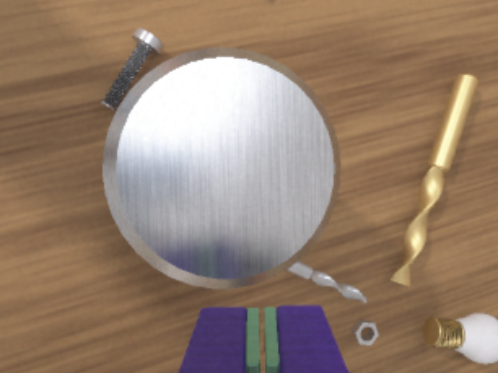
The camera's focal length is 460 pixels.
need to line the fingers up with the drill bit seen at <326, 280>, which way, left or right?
Right.
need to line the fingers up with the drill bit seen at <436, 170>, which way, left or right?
Right.
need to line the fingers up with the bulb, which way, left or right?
Right.
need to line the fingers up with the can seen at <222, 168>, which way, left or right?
Left.
